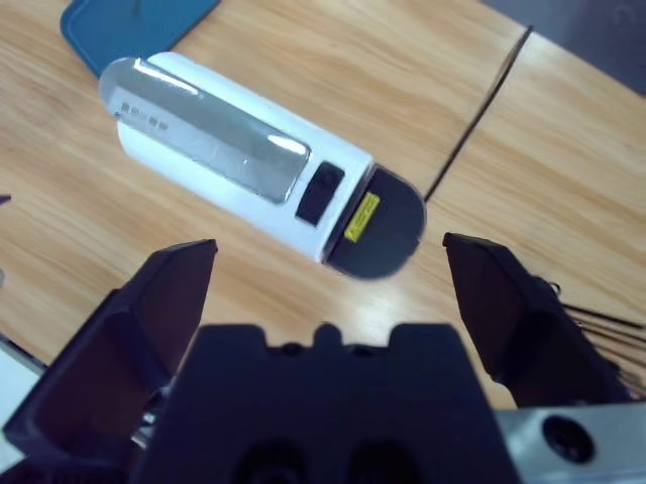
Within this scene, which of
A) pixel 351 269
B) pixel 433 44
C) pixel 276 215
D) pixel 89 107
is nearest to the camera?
pixel 276 215

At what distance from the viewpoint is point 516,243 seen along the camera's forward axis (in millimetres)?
427

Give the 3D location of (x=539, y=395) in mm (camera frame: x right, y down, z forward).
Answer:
(52, 35, 73)

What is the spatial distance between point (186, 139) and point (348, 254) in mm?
159

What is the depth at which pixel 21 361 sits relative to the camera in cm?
47.4

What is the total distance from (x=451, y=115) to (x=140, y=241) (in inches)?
19.46

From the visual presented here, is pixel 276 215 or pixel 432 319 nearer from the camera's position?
pixel 276 215

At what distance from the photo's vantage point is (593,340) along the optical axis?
1.401 ft

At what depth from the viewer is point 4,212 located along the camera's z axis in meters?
0.466

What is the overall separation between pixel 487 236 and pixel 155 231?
0.490 m

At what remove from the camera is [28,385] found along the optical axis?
1.552 feet

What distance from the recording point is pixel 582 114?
1.351ft

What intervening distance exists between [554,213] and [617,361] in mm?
238

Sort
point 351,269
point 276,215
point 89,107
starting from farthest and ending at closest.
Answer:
point 89,107 → point 351,269 → point 276,215

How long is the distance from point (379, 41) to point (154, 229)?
16.83 inches

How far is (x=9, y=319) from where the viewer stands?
47.3cm

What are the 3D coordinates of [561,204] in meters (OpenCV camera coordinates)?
(0.327, -0.073, 0.421)

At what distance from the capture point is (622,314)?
423 mm

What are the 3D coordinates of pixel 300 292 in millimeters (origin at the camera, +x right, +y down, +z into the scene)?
(-45, 55, 447)

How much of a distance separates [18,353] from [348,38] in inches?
28.28

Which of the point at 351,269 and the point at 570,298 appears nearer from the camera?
the point at 351,269

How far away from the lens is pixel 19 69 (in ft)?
1.484

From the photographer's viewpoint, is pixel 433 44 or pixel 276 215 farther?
pixel 433 44
